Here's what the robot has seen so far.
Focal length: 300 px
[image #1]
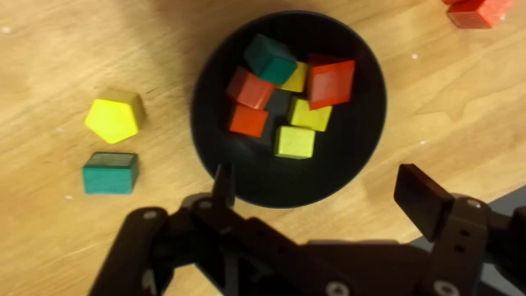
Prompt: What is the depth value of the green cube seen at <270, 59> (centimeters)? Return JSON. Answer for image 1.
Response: {"estimate_cm": 24.5}

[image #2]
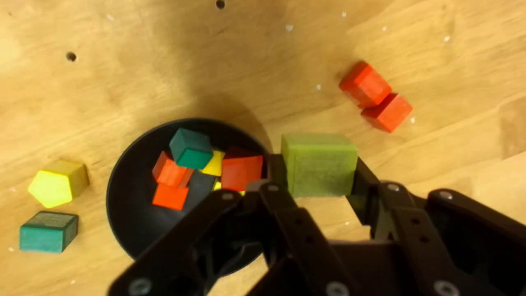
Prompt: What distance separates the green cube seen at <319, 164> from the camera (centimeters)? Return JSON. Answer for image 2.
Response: {"estimate_cm": 15.1}

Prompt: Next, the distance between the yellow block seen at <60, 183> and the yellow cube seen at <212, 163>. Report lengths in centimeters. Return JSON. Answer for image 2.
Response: {"estimate_cm": 14.8}

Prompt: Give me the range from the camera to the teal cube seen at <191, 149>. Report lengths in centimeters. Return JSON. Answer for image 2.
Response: {"estimate_cm": 28.3}

